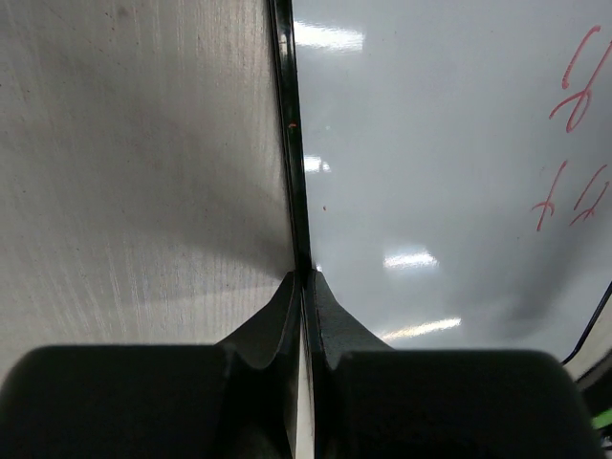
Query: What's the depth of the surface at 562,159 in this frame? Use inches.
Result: 6.0
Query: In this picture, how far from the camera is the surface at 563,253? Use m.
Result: 0.191
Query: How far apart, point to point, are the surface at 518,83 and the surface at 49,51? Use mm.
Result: 138
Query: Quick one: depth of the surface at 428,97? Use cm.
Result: 12.1
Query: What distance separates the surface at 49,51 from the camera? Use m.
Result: 0.087
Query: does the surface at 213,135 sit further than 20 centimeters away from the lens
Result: No.
